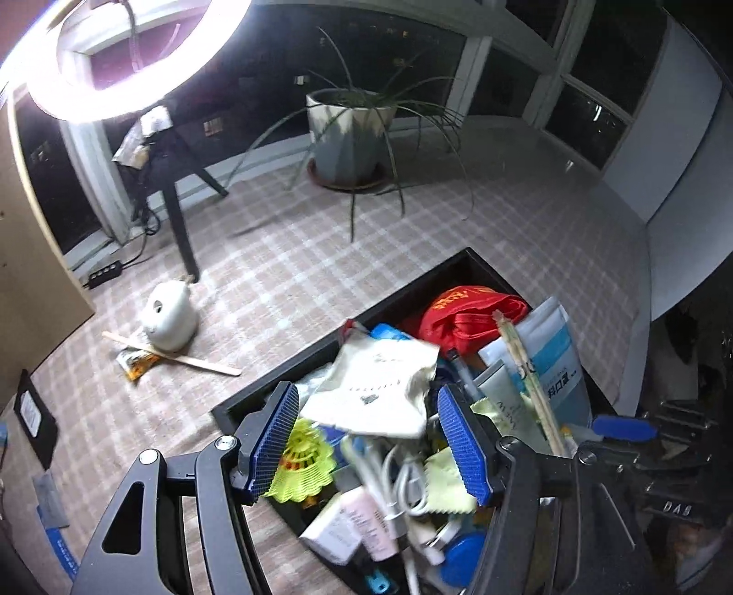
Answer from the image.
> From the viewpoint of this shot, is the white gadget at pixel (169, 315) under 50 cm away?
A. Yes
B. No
A
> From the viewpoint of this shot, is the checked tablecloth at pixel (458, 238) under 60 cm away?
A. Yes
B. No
A
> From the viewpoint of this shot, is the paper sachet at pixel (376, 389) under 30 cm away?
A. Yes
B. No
A
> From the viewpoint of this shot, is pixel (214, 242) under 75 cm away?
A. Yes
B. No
A
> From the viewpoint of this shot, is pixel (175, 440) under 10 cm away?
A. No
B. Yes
A
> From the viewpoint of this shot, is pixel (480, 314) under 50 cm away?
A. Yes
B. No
A
